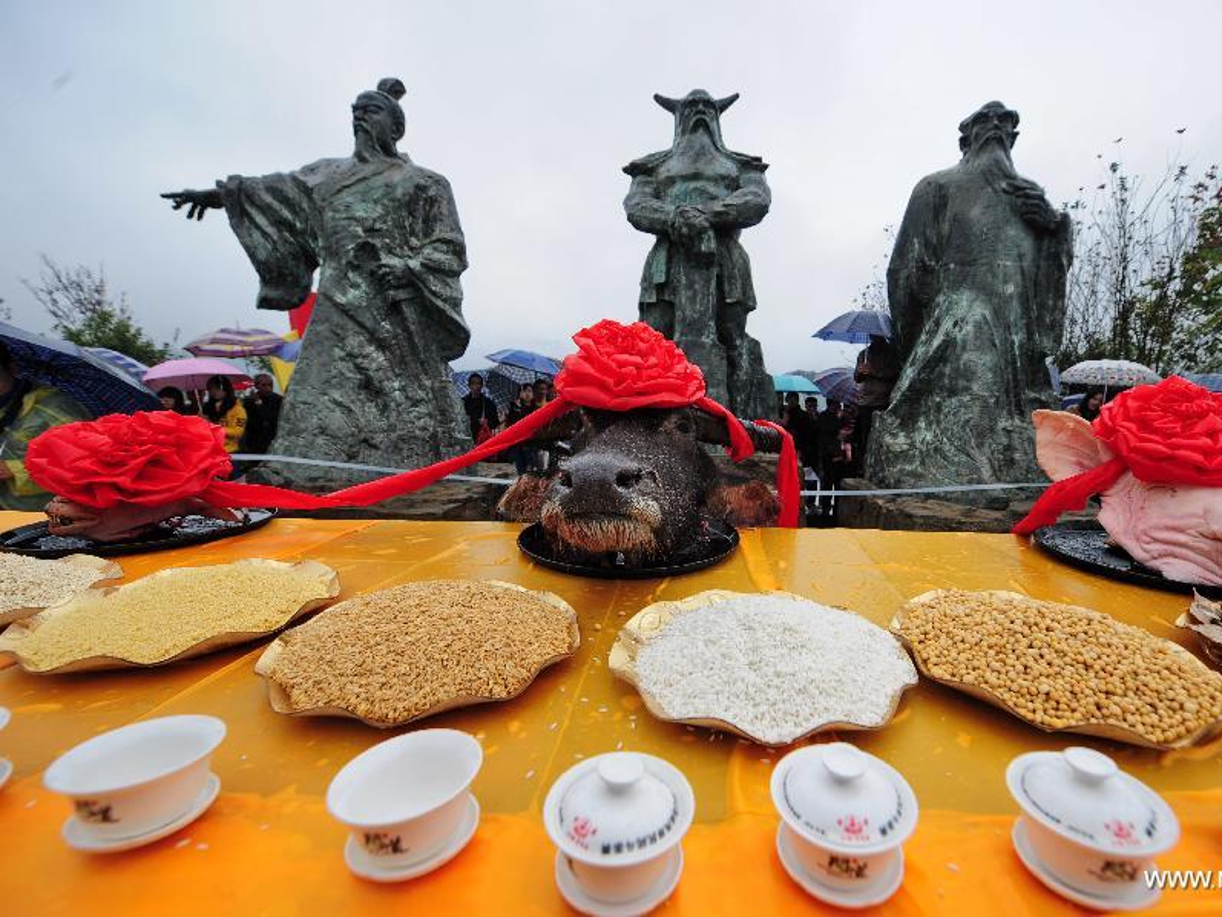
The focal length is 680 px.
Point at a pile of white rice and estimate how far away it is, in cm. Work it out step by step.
Pixel: (775, 666)
Opposite edges: (637, 663), (916, 675)
Size in the image = √((916 − 637)² + (675 − 663)²) = 279 px
True size ≈ 26.1 cm
Depth = focal length × true size ÷ size in the image = 680 × 26.1 ÷ 279 = 63.6 cm
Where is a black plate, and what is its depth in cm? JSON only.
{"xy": [1127, 569], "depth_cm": 92.3}
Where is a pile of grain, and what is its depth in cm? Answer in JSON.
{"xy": [1064, 664], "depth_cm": 63.1}
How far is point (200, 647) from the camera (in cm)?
67.1
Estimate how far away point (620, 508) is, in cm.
83.3
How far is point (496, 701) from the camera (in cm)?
60.0
